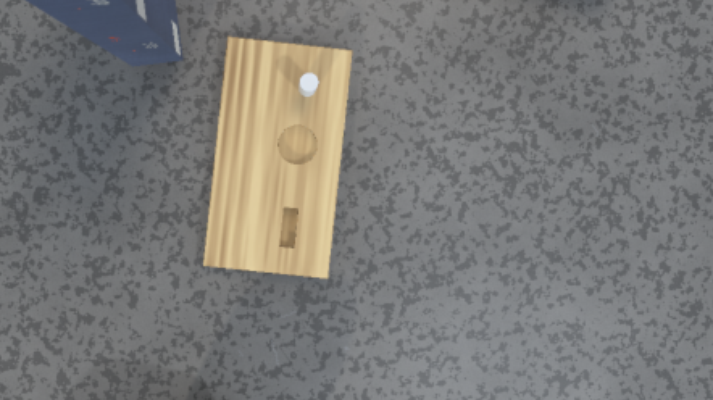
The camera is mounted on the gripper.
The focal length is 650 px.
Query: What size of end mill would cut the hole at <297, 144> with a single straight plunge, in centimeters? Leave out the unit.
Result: 2
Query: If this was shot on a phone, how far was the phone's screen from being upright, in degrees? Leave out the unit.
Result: 83
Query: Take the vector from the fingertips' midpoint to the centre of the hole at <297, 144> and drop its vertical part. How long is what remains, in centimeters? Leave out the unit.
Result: 5
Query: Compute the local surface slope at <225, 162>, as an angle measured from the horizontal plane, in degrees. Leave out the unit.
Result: 0
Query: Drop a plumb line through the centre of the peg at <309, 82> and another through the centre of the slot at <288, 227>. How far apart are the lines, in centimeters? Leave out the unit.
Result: 6
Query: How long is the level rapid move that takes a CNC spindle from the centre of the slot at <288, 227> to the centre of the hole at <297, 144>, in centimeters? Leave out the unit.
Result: 4
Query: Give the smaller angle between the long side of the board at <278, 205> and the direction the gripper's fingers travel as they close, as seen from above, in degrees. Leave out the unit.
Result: 84
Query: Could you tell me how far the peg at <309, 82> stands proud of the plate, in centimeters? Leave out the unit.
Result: 2
